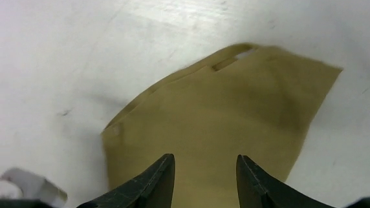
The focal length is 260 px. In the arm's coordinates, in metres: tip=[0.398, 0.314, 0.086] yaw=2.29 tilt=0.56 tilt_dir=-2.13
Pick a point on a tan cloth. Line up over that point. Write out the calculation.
Tan cloth: at (220, 132)
Where the gripper would land: (218, 116)
Gap right in the image ≈ 0.002 m
Gap up in the image ≈ -0.014 m
Image right, in the arm's axes = (cos(yaw), sin(yaw)) = (cos(2.29), sin(2.29)) = (-0.659, 0.752)
Image up, in the arm's axes = (-sin(yaw), cos(yaw)) = (-0.752, -0.659)
Move = gap right × image right + gap up × image up = 0.002 × (-0.659, 0.752) + (-0.014) × (-0.752, -0.659) = (0.009, 0.011) m
New position = tip + move = (0.398, 0.314) + (0.009, 0.011) = (0.407, 0.325) m
Distance to move = √(0.009² + 0.011²) = 0.014 m
Lined up already (within 0.02 m)? 0.014 < 0.02, so yes
